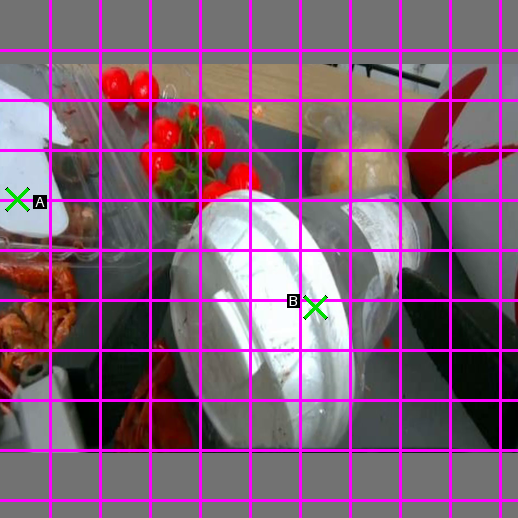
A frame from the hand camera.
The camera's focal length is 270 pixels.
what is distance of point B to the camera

Approximately 86 millimetres.

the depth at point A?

Approximately 139 millimetres.

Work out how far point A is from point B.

Approximately 156 millimetres.

